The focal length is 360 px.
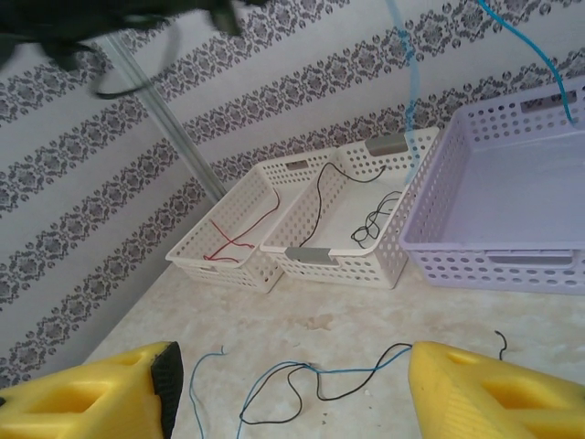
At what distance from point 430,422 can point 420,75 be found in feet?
2.165

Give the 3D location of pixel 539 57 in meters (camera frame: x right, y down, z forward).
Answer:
(0.374, -0.251, 0.538)

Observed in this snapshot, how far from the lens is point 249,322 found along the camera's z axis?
0.566 m

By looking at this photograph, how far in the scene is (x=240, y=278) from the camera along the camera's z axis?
23.80 inches

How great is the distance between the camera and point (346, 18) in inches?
24.55

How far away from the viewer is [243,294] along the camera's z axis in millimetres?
633

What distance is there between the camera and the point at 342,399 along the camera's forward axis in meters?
0.387

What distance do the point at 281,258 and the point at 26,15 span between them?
41.2cm

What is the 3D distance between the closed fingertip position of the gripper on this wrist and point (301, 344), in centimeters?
40.6

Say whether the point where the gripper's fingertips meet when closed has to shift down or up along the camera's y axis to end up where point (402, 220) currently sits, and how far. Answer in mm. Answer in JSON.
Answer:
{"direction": "up", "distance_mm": 39}

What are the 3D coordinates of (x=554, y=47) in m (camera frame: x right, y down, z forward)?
(0.384, -0.259, 0.523)

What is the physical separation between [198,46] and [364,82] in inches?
15.13

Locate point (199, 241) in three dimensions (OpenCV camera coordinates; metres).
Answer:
(-0.200, 0.040, 0.773)

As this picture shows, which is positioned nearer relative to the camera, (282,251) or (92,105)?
(282,251)

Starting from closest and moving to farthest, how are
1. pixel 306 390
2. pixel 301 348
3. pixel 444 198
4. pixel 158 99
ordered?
pixel 306 390
pixel 301 348
pixel 444 198
pixel 158 99

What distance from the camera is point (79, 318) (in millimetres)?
782

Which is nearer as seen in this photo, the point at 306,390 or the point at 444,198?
the point at 306,390

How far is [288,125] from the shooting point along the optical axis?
83.4 centimetres

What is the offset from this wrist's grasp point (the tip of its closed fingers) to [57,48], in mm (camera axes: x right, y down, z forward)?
(-153, -148, 137)

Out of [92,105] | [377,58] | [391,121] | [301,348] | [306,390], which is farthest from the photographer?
[92,105]

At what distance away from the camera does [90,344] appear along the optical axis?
794 millimetres

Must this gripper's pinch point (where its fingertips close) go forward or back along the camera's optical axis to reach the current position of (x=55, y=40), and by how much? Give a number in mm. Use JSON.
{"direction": "forward", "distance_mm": 131}

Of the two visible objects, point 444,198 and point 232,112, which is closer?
point 444,198

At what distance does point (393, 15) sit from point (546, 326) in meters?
0.512

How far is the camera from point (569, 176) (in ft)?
1.545

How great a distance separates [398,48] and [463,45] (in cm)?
10.5

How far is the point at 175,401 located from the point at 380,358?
0.355 metres
